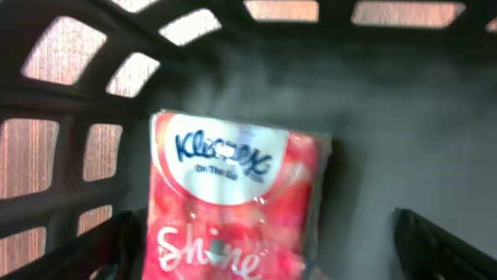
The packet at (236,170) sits 3 cm from the gripper's fingertips.
